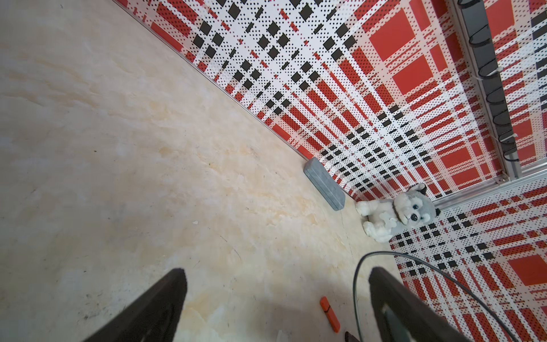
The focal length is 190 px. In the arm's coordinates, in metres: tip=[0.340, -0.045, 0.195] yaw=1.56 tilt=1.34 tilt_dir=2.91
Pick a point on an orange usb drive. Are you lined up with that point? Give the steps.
Orange usb drive: pixel (329, 313)
Going straight down, the gripper lands at: (149, 326)
Offset right in the image ≈ 0.305 m
Offset up in the image ≈ 0.044 m
Image right, in the arm's axes = (cos(yaw), sin(yaw)) = (cos(1.56), sin(1.56)) = (0.011, 1.000)
Image up, in the arm's axes = (-sin(yaw), cos(yaw)) = (-1.000, 0.011)
Move = offset right × image right + offset up × image up = 0.305 × (0.011, 1.000) + 0.044 × (-1.000, 0.011) = (-0.041, 0.305) m
New position = tip + move = (0.340, -0.045) + (-0.041, 0.305) = (0.299, 0.260) m
Length of the move = √((-0.041)² + 0.305²) = 0.308 m
Lined up (within 0.02 m)? 0.308 ≥ 0.02, so no
